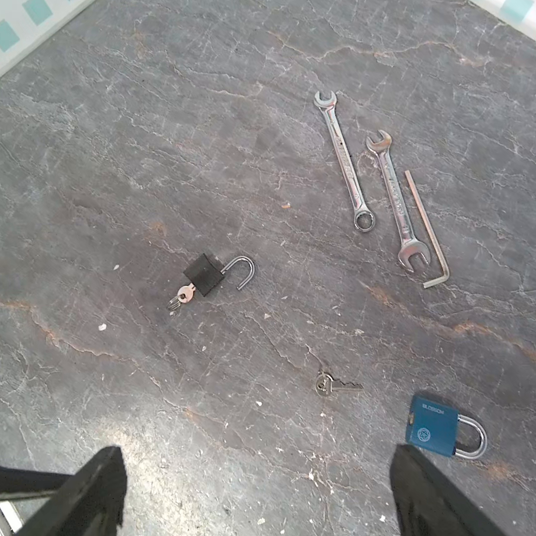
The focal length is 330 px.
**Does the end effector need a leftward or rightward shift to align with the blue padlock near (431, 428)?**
right

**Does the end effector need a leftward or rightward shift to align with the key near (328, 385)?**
right

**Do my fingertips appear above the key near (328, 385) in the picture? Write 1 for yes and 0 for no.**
0

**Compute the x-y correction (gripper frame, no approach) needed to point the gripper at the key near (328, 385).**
right 0.066 m and down 0.131 m

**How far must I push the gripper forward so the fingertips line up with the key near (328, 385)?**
0.171 m

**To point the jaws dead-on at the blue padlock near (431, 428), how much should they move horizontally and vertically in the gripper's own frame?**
right 0.146 m and down 0.141 m

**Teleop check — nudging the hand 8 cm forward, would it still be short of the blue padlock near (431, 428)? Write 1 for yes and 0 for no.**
1

